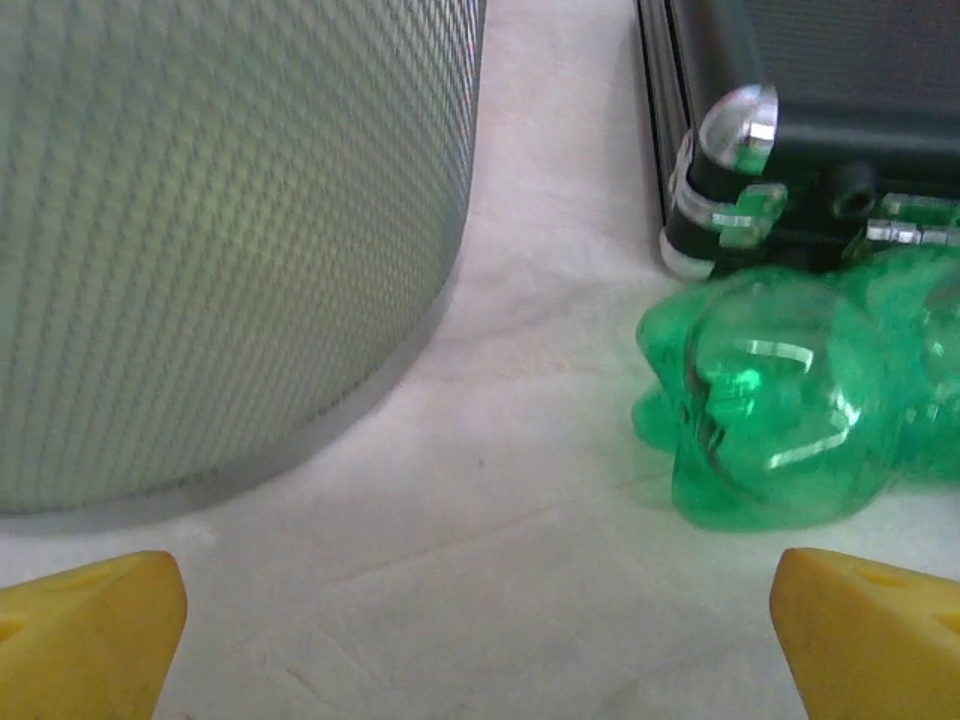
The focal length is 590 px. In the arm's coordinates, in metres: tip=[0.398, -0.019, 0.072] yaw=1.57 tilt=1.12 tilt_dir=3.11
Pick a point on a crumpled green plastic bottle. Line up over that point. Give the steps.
Crumpled green plastic bottle: at (779, 414)
Spot straight below the gripper: (465, 656)
Error right in the picture: about 0.062 m
Error up in the picture: about 0.034 m
Picture right, in the arm's axes = (cos(yaw), sin(yaw)) = (cos(1.57), sin(1.57)) = (0.001, 1.000)
Picture up, in the arm's axes = (-sin(yaw), cos(yaw)) = (-1.000, 0.001)
Move = error right * picture right + error up * picture up = 0.062 * (0.001, 1.000) + 0.034 * (-1.000, 0.001) = (-0.034, 0.062) m
New position = tip + move = (0.398, -0.019) + (-0.034, 0.062) = (0.364, 0.043) m
Distance to move = sqrt((-0.034)^2 + 0.062^2) = 0.071 m
Lined up before the move (within 0.02 m)? 0.071 >= 0.02, so no
